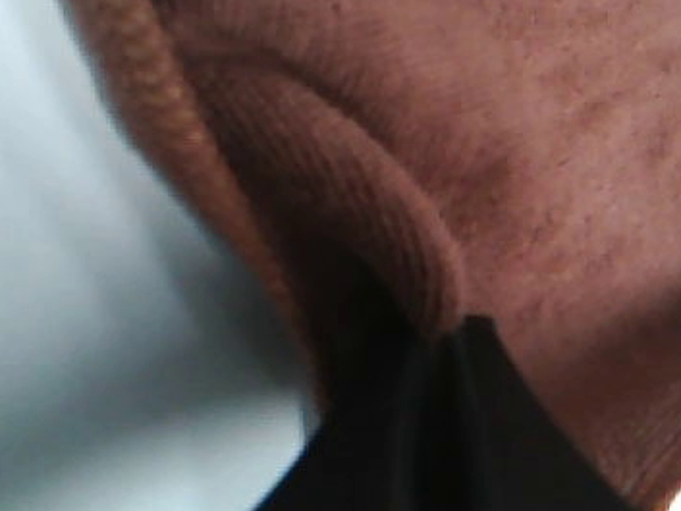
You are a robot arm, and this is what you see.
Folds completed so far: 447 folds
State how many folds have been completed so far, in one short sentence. 447 folds have been completed so far.
From where this photo was taken, how far away is the point at (114,510), in inches? Return JSON. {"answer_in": 5}
Hey, which is nearer the camera, the cloth at (585,64) or the point at (99,6)? Return JSON. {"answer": "point at (99,6)"}
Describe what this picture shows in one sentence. A blurry close-up shows a folded reddish-brown cloth, with dark gripper fingers at the bottom and a pale bluish-grey surface to the left.
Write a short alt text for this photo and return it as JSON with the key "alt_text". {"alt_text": "Close-up of a folded reddish-brown cloth at the tips of a dark gripper"}
Depth estimate for the point at (348,101), please. Report lengths in inches. Return JSON. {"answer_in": 5}
